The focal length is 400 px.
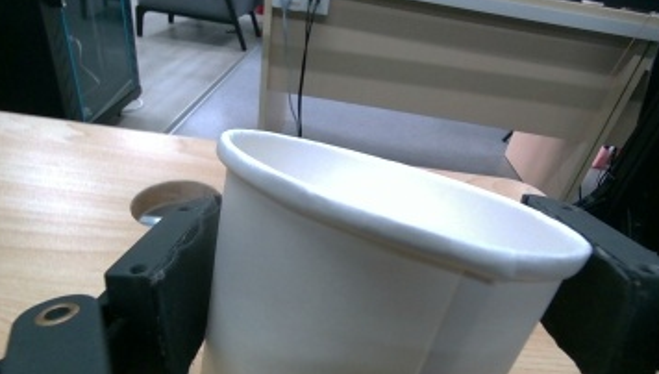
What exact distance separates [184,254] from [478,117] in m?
1.46

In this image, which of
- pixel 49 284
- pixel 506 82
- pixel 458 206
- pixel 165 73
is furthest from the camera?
pixel 165 73

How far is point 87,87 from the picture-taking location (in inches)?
58.89

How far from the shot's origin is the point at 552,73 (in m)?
1.30

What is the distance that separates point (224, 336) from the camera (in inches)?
2.77

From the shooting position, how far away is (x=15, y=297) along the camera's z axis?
0.16 meters

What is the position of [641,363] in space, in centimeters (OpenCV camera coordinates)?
(5.2, 2.9, 6.5)

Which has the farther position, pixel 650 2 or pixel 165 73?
pixel 165 73

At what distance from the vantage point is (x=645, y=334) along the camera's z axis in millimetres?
63

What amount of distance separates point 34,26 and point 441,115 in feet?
4.11

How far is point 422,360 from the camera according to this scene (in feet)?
0.18

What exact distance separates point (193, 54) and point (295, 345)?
2986 mm

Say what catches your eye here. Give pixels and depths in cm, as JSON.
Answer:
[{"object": "white paper cup", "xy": [363, 289], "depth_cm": 5.3}]

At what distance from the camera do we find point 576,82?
1.31m

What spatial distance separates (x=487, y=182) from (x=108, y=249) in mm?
253

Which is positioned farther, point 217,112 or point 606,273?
point 217,112

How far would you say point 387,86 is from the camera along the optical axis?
4.432ft

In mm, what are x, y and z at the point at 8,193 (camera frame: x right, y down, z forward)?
(-172, 4, 218)
